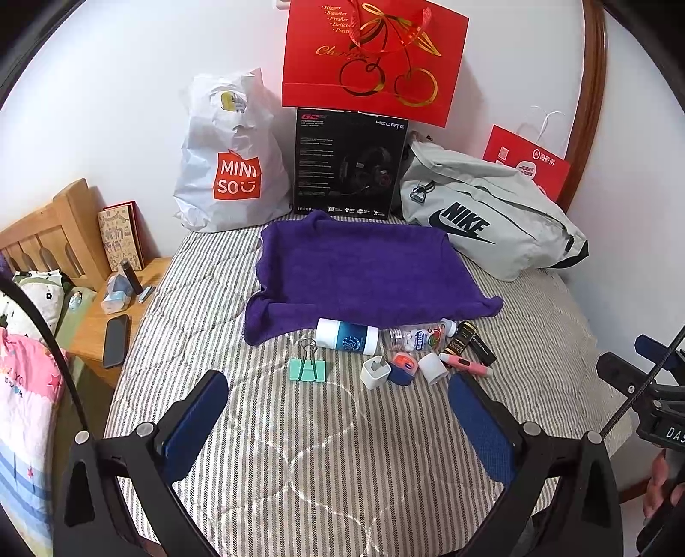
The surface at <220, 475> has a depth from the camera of 20.8 cm.
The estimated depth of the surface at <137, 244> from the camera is 60.7 cm.
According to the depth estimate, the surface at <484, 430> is 7.3 cm from the camera.
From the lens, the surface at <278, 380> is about 29.7 cm away.
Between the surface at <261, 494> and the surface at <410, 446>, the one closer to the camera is the surface at <261, 494>.
